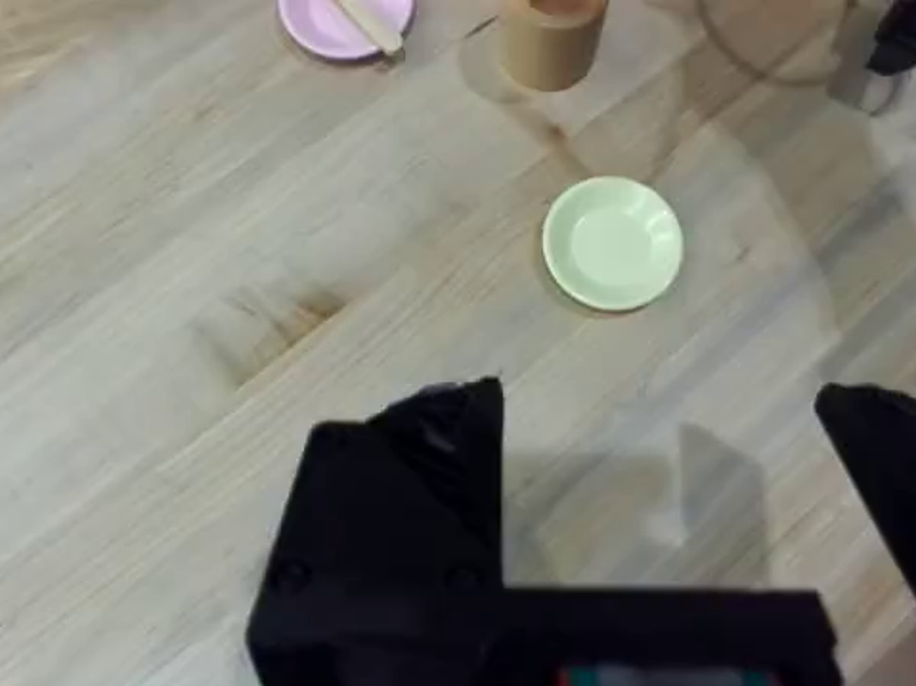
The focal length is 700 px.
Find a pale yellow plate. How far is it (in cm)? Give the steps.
Position in the image: (614, 241)
Opposite edges: (544, 244), (681, 244)
Apparent size = 681 - 544 = 137 px
Actual size ≈ 7.8 cm
Depth = focal length × actual size / apparent size = 700 × 7.8 / 137 = 39.9 cm
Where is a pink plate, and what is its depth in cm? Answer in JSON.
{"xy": [322, 37], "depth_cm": 41.7}
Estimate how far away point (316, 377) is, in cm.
37.8
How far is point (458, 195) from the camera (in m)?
0.405
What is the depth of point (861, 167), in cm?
42.2
